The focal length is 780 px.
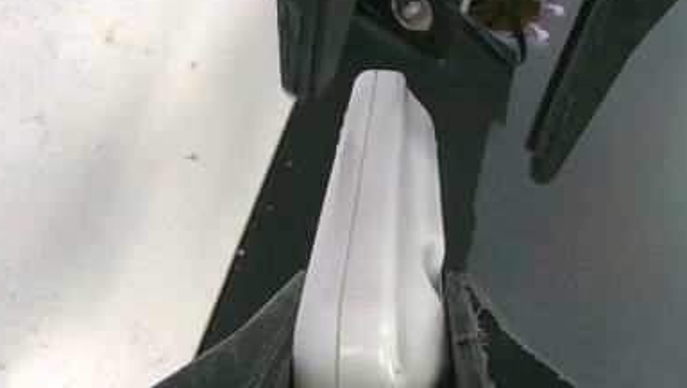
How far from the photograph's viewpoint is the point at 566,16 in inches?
22.89

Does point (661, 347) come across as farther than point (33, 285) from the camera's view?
Yes

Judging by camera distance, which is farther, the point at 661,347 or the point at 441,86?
the point at 661,347

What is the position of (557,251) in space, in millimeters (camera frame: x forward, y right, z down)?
(505, 143, 38)

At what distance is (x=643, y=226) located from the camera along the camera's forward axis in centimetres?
56.0

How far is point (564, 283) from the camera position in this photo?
1.636 feet

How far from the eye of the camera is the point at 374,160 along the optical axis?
14.7 centimetres

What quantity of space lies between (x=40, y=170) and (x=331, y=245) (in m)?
0.27

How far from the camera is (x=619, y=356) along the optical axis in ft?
1.67

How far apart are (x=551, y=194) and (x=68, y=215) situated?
0.31 m

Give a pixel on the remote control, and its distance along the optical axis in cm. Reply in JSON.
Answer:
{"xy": [374, 168], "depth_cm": 14.4}

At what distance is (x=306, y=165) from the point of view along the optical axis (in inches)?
16.70

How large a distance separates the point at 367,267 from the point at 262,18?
34.7 cm

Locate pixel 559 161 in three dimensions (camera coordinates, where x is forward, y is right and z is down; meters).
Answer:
(0.160, 0.046, -0.007)

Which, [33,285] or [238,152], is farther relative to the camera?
[238,152]

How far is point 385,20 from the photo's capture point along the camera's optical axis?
477 mm

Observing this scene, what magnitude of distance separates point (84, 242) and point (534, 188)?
0.946ft

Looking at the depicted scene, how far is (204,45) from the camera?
0.41m
